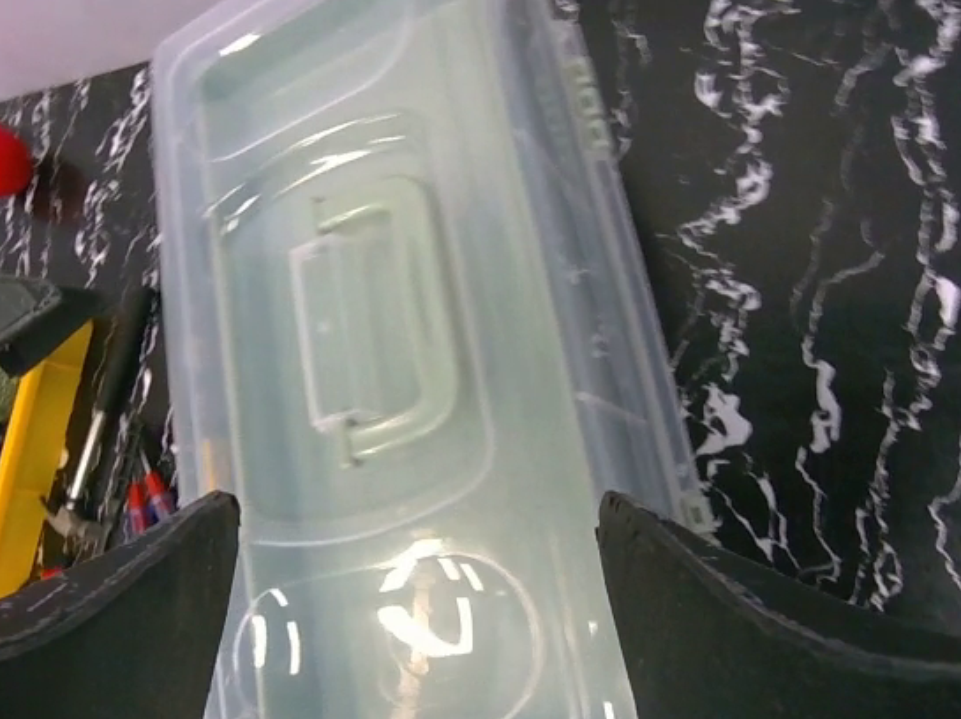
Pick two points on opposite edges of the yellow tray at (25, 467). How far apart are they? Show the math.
True span ≈ 5.4 cm
Opposite edges: (0, 460), (55, 474)
Span in pixels = √((55 − 0)² + (474 − 460)²) = 57 px
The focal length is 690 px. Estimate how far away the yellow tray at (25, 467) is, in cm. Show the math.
Distance = focal length × true span ÷ span in pixels = 690 × 5.4 ÷ 57 = 65.4 cm
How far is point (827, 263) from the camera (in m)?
0.401
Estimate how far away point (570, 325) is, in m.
0.255
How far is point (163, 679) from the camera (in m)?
0.105
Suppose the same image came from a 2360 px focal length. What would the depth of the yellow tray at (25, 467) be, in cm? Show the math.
Distance = focal length × true span ÷ span in pixels = 2360 × 5.4 ÷ 57 = 223.6 cm
